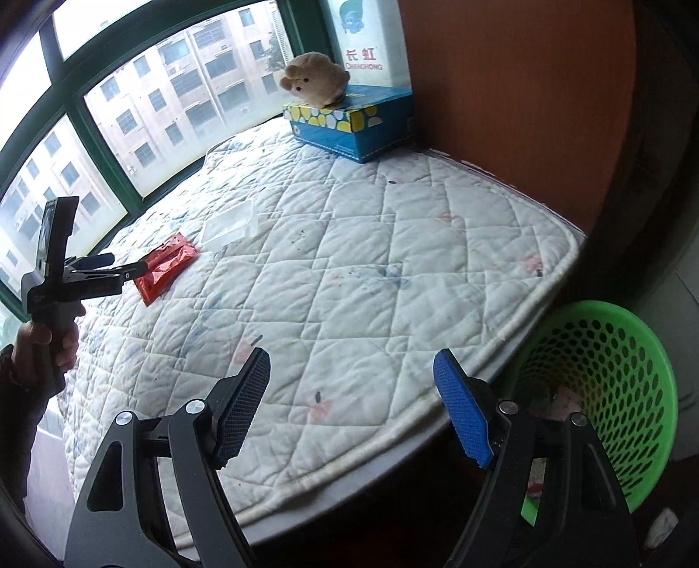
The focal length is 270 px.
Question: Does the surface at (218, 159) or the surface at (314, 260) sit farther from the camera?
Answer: the surface at (218, 159)

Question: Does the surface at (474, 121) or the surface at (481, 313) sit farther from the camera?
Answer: the surface at (474, 121)

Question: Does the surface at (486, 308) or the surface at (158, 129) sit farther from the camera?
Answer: the surface at (158, 129)

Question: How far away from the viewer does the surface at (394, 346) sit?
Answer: about 20.6 cm

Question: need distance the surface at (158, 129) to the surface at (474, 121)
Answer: about 71.3 cm

